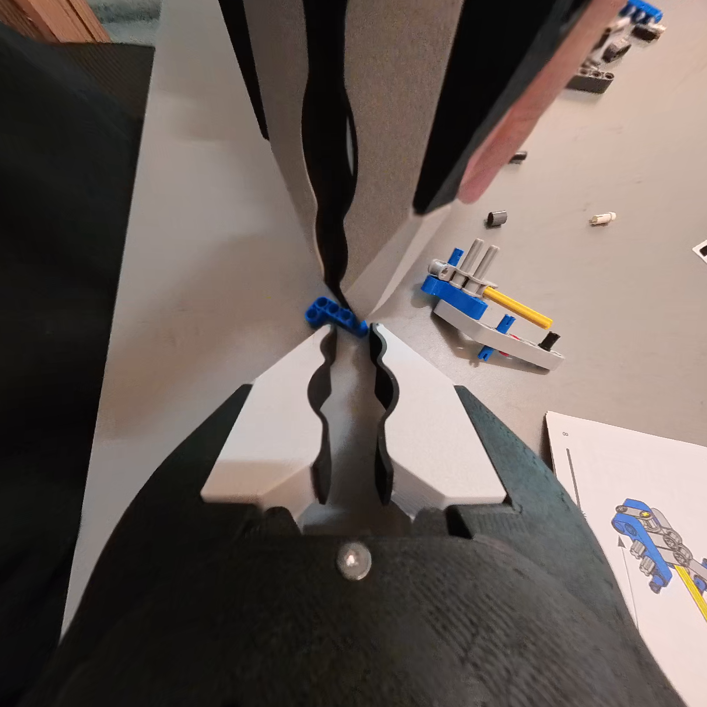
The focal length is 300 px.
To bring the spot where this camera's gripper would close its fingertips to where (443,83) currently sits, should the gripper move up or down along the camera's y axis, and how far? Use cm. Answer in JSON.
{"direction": "up", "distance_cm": 3.2}

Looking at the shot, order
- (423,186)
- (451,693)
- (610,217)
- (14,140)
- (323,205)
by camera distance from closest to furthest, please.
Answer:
(451,693) → (423,186) → (323,205) → (14,140) → (610,217)

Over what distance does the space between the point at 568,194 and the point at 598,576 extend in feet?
0.67

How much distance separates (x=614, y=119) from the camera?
19.3 cm

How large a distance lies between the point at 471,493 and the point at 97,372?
17.8 cm

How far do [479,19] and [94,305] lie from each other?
0.613ft

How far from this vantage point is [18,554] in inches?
4.48

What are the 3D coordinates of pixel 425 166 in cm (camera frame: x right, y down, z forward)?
(1.5, -3.9, 6.2)

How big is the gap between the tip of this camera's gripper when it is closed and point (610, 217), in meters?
0.16

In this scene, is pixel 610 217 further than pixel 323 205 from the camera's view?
Yes

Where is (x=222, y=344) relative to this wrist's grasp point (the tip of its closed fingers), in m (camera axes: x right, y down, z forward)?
(-0.069, 0.010, 0.002)

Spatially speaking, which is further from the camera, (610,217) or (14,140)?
(610,217)

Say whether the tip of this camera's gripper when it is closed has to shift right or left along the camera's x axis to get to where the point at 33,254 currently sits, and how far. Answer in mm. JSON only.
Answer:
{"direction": "left", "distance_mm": 137}

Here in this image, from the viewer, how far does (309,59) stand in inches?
2.68

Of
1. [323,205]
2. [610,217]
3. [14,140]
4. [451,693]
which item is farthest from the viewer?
[610,217]

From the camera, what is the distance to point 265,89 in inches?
3.26

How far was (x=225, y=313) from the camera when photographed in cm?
16.0

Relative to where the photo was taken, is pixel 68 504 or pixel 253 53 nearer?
pixel 253 53

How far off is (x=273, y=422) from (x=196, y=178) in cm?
18.1

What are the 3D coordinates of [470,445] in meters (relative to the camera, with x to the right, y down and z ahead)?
(0.029, 0.023, 0.074)

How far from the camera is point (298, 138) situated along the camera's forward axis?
3.27 inches

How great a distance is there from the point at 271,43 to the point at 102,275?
0.14 m

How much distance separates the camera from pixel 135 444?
0.14 m

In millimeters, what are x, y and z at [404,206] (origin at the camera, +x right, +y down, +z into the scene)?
(12, -35, 71)

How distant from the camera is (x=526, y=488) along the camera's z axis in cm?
6.5

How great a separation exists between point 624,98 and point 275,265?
0.26 metres

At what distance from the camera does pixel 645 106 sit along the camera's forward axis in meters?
0.20
